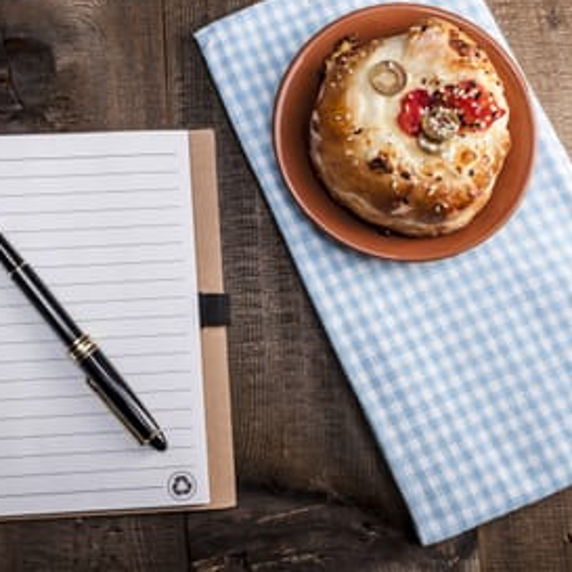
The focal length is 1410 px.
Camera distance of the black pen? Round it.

Approximately 66 centimeters.

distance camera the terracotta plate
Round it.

Approximately 66 centimeters.

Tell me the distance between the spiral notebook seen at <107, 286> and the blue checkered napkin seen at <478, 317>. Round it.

Approximately 18 centimeters.

